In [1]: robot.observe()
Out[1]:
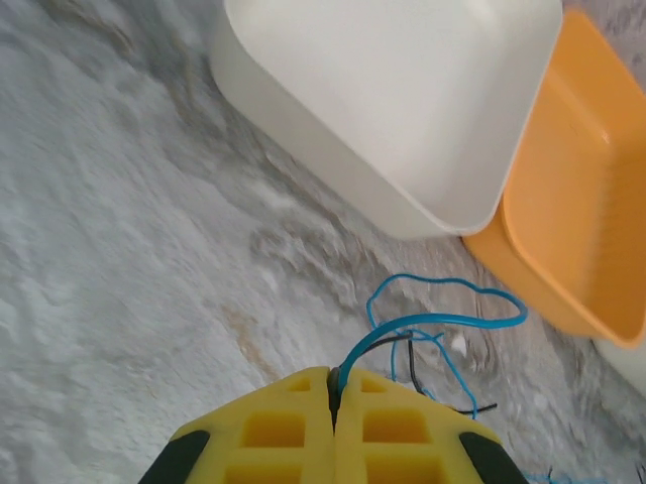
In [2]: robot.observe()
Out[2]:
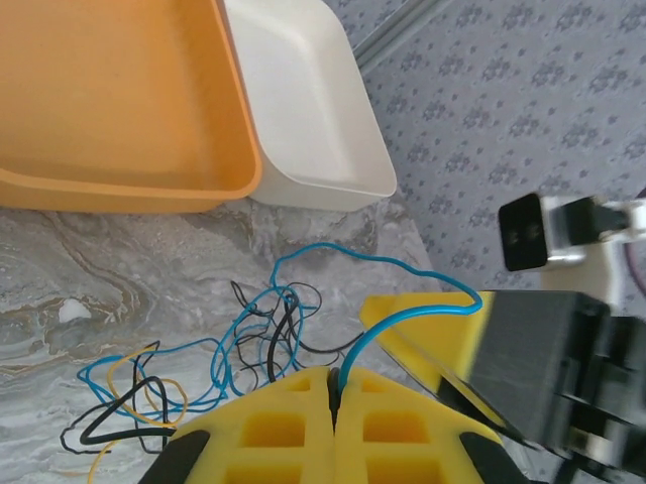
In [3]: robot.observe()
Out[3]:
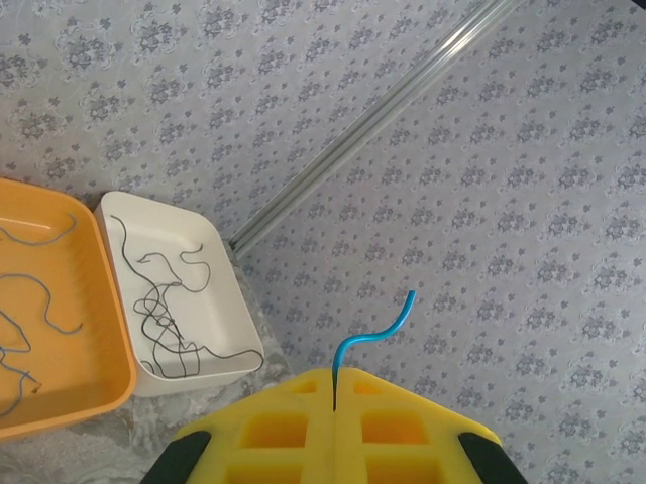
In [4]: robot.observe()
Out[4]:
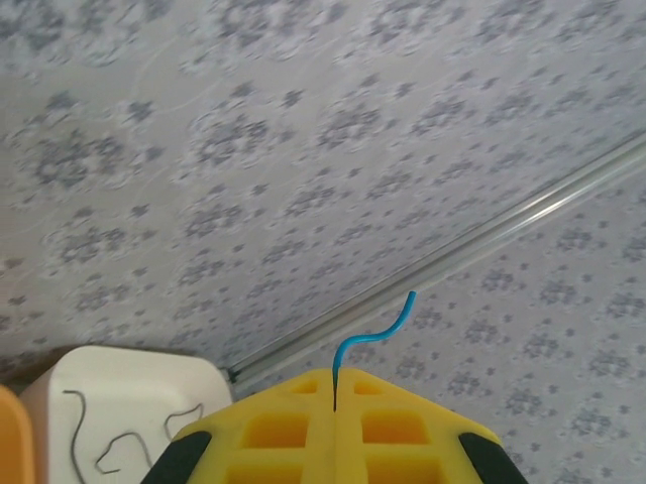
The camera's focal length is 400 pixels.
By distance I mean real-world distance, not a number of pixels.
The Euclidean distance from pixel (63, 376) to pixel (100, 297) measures 11.0 centimetres.
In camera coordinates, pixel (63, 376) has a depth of 38.6 centimetres.
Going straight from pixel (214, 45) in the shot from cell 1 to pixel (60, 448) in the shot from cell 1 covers 26.2 centimetres.
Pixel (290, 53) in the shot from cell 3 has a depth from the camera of 64.8 centimetres.
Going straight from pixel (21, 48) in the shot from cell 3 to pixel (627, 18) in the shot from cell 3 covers 91.4 centimetres.
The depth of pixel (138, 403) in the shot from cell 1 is 24.1 centimetres.
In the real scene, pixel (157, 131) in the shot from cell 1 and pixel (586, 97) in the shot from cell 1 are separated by 55.3 centimetres, point to point.
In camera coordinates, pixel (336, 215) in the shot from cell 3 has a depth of 93.9 centimetres.
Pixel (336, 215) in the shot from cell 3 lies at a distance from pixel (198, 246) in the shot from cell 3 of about 32.1 centimetres.
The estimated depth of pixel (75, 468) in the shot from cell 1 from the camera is 22.1 centimetres.
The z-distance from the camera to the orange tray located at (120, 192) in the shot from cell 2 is 28.9 centimetres.
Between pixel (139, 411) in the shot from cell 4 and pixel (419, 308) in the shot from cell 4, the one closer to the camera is pixel (139, 411) in the shot from cell 4.
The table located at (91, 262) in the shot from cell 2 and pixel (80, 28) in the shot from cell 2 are 24.7 centimetres apart.
